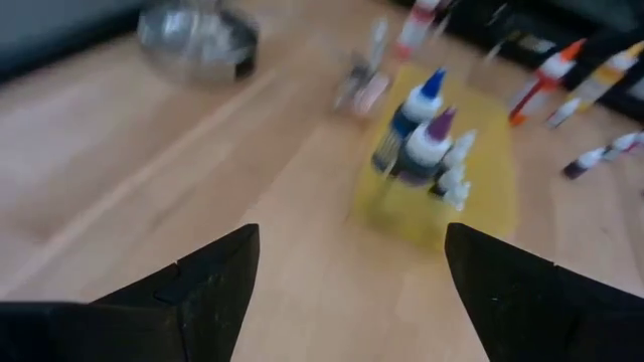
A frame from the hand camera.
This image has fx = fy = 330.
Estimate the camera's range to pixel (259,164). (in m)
0.295 metres

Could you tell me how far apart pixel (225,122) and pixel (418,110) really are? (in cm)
18.0 centimetres

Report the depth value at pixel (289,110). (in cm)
35.4 centimetres

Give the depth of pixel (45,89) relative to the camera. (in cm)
27.9 centimetres

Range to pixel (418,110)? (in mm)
262 millimetres

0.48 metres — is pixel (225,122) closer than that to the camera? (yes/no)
yes

